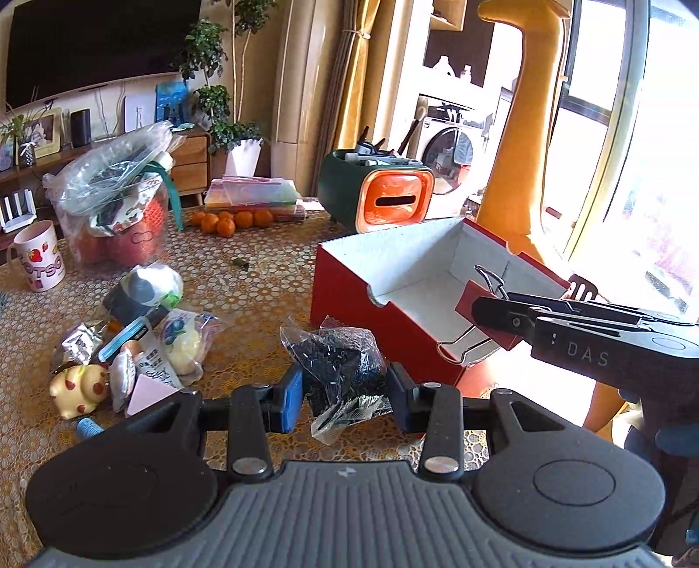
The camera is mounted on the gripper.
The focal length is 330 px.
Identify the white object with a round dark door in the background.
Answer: It is a front-loading washing machine.
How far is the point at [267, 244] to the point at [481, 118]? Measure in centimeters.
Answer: 213.5 cm.
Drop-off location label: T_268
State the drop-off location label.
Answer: T_268
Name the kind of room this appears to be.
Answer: A home living area
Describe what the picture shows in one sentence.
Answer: A black robotic gripper faces a crinkled plastic-wrapped item on a cluttered table, while another arm holds a binder clip by an open red and white box.
